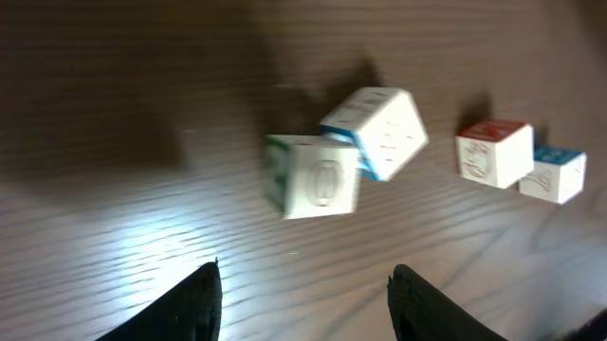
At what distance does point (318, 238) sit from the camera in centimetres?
16.7

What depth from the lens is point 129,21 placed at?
0.352ft

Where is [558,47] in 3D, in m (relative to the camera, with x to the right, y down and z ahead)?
(0.186, -0.091, 0.225)

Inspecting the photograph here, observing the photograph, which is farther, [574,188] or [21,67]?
[574,188]

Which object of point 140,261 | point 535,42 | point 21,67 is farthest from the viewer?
point 535,42

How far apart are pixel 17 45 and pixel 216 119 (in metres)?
0.065

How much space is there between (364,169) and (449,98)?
0.089 m

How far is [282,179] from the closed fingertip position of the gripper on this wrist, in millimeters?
43

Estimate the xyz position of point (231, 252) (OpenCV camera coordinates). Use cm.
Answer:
(-3.5, 3.8, 14.6)

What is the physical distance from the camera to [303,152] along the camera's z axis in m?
0.116

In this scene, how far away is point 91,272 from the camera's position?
0.120 meters

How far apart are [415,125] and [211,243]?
0.351 feet

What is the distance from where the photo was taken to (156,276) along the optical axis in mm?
132

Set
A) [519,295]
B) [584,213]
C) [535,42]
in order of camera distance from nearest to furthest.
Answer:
[535,42] < [519,295] < [584,213]

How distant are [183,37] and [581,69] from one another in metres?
0.301

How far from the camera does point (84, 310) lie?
122mm

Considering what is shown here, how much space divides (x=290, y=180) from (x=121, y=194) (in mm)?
66

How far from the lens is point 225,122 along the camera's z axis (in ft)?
0.426

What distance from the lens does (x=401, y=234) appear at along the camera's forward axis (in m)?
0.196

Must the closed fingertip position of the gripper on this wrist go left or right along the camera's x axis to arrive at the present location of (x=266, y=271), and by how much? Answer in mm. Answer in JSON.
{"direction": "left", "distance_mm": 19}

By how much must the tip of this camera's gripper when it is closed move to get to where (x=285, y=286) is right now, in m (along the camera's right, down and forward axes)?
(-0.010, 0.028, 0.069)

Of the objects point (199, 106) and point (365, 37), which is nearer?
point (199, 106)

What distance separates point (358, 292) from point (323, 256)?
1.61 inches

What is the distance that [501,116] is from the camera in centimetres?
21.3

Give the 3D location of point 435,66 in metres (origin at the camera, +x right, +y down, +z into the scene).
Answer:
(0.074, -0.060, 0.176)

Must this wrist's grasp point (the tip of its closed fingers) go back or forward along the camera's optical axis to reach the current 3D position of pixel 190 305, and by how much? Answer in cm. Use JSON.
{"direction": "back", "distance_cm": 2.4}

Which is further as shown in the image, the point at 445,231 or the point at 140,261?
the point at 445,231
